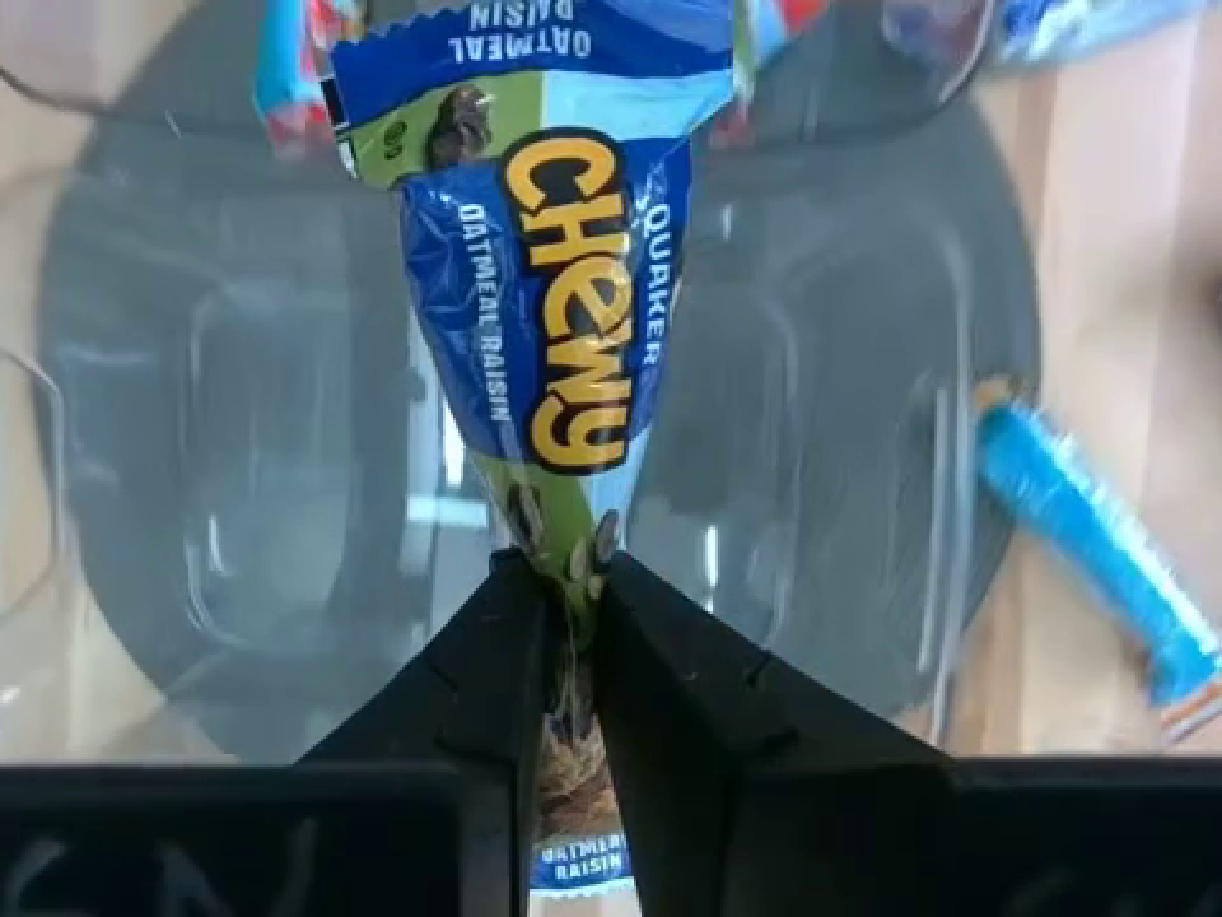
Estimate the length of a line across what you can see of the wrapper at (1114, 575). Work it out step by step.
Actual size ≈ 14.5 cm
Endpoints: (981, 388), (1213, 713)
Size in pixels = √((1213 − 981)² + (713 − 388)²) = 399 px
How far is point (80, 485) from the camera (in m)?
0.33
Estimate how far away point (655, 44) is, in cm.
8.1
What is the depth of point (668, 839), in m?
0.08
